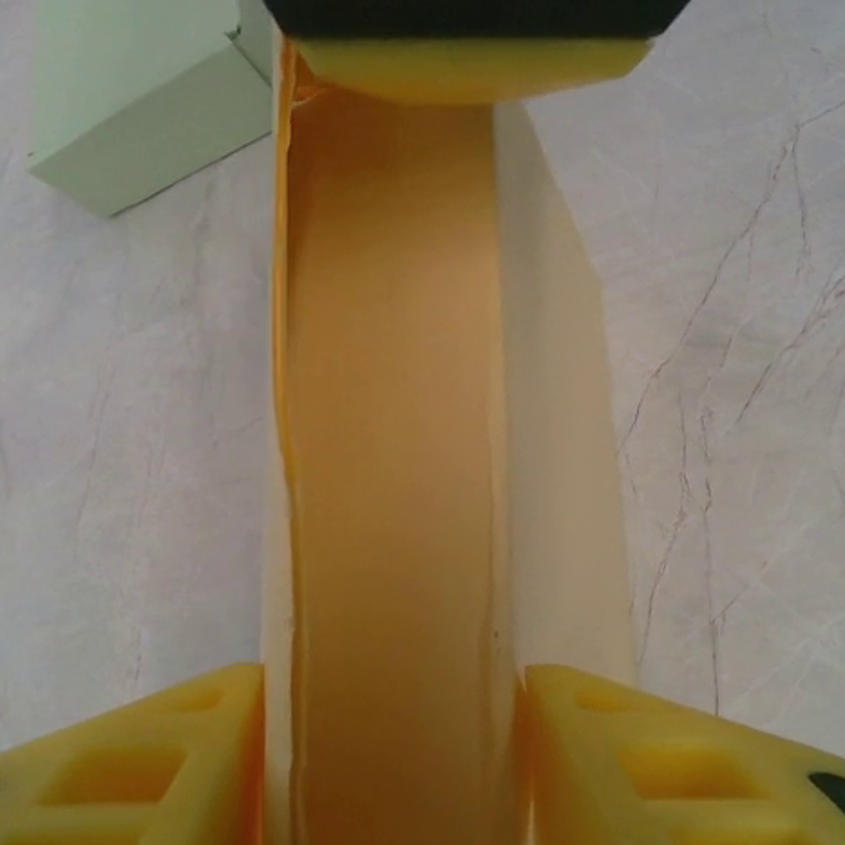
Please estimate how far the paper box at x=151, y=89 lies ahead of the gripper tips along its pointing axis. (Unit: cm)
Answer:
21.2
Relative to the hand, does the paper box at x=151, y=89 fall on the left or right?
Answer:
left
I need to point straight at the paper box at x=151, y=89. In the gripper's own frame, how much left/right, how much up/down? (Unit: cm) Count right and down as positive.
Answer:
[-8.6, -7.3]
